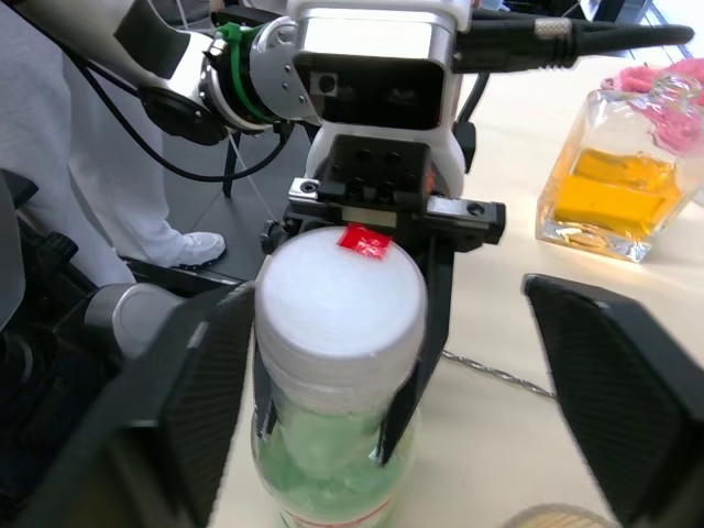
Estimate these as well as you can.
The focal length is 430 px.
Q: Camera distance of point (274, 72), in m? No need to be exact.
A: 0.24 metres or so.
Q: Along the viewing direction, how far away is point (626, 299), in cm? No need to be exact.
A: About 8 centimetres from the camera.
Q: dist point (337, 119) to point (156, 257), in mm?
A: It's about 1057 millimetres.
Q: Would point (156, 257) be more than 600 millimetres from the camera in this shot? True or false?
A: True
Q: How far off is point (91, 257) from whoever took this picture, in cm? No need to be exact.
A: Depth: 84 centimetres.
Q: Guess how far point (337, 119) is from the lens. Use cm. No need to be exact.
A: Close to 14 centimetres.
